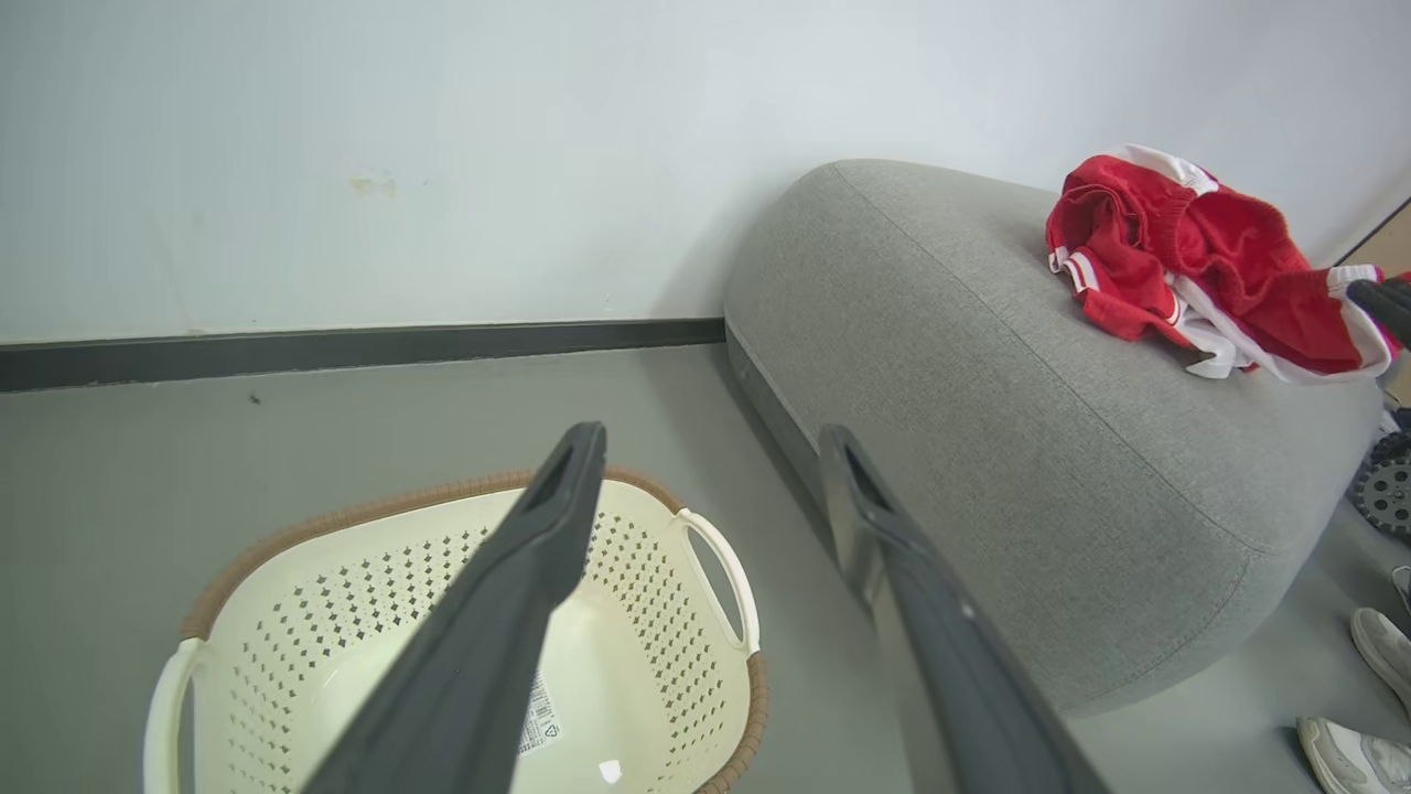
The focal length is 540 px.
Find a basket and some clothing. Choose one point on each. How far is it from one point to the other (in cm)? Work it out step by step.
Basket: pixel (648, 698), depth: about 45.2 cm
Clothing: pixel (1173, 249), depth: about 40.1 cm
Difference in the image plane: about 55.4 cm
Depth difference = 45.2 - 40.1 = 5.1 cm
Straight-line distance = sqrt(difference in the image plane^2 + depth difference^2) = sqrt(55.4^2 + 5.1^2) = 55.6 cm
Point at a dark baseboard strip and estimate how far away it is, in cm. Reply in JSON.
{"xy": [179, 356], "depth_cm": 47.3}
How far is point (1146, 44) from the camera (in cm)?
71.6
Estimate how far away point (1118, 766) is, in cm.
56.3
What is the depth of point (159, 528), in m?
0.403
